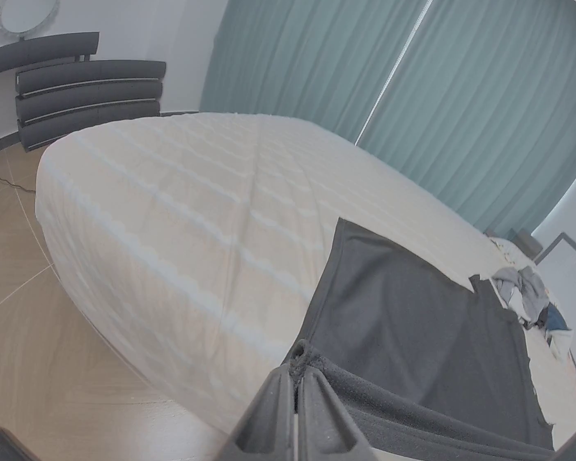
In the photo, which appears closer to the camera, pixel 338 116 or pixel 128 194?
pixel 128 194

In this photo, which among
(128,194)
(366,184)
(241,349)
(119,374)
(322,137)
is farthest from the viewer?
(322,137)

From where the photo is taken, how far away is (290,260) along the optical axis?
0.259 m

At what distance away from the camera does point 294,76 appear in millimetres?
1649

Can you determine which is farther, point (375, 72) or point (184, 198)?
point (375, 72)

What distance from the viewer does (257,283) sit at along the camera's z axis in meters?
0.214

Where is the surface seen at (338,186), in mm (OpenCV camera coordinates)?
(124, -110, 524)

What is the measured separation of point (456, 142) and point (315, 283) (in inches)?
70.31

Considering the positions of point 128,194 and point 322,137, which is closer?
point 128,194

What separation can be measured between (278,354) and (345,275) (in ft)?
0.453

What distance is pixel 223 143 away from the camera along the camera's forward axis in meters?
0.480

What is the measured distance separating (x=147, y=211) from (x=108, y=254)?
68 mm

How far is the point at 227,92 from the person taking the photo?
197.6cm

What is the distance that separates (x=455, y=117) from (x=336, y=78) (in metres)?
0.953

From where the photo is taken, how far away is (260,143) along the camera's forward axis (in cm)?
57.2

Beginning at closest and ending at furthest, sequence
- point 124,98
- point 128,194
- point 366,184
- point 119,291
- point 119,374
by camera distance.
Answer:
point 119,291 < point 128,194 < point 119,374 < point 366,184 < point 124,98

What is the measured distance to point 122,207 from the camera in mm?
225

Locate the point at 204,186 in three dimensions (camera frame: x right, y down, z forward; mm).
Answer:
(-125, -67, 310)

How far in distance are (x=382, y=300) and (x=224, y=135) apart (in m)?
0.520

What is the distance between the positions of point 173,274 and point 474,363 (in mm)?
412

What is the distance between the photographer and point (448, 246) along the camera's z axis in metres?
0.550

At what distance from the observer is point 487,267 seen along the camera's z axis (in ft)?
2.018

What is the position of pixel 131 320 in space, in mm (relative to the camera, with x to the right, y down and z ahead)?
(-189, 101, 206)
